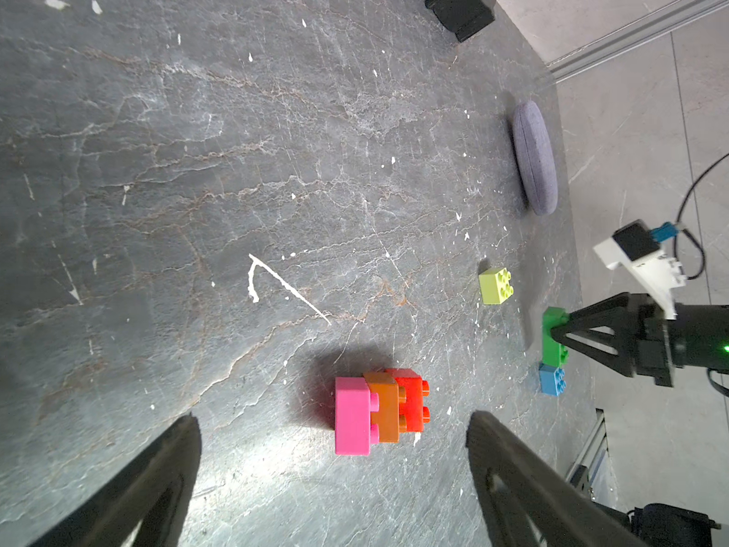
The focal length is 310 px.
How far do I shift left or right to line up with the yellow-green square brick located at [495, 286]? 0.176 m to the right
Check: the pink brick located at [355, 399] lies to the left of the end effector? Nope
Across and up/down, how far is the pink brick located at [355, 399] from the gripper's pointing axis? 0.011 m to the right, 0.053 m down
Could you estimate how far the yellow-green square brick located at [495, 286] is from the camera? 0.335 m
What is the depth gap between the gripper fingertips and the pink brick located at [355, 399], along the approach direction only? 0.057 m
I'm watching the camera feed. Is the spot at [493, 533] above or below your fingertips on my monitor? Below
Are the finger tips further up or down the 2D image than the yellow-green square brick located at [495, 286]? Down
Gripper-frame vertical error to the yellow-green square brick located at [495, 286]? 0.085 m down
